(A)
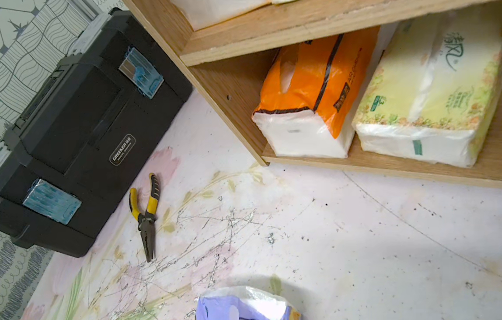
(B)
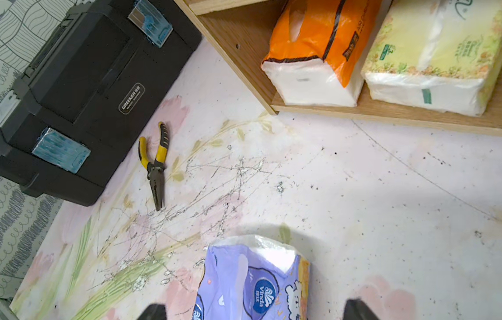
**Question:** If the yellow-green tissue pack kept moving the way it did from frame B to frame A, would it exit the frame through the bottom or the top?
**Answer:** the bottom

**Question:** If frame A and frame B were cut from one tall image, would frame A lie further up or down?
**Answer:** up

